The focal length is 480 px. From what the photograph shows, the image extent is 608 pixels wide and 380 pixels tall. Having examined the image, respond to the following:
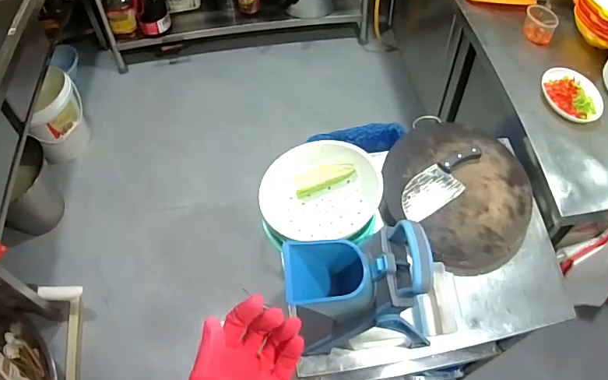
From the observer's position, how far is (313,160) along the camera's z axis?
0.932 m

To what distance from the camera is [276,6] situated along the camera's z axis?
223.5cm

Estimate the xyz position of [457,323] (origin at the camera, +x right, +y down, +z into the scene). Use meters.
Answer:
(0.296, 0.249, 0.853)

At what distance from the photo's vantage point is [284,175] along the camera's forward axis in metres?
0.924

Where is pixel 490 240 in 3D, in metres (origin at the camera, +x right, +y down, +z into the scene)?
(0.398, 0.104, 0.959)

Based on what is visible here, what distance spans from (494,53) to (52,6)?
1.876m

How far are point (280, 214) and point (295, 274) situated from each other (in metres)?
0.259

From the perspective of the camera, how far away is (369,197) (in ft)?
2.959

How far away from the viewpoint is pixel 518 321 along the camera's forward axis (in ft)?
2.975

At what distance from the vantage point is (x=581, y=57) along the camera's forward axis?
123.8 centimetres

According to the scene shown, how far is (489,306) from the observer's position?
0.910m

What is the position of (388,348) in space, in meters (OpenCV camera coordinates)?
(0.163, 0.295, 0.860)

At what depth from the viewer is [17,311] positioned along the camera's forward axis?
1.448 meters

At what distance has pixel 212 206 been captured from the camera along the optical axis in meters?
1.826
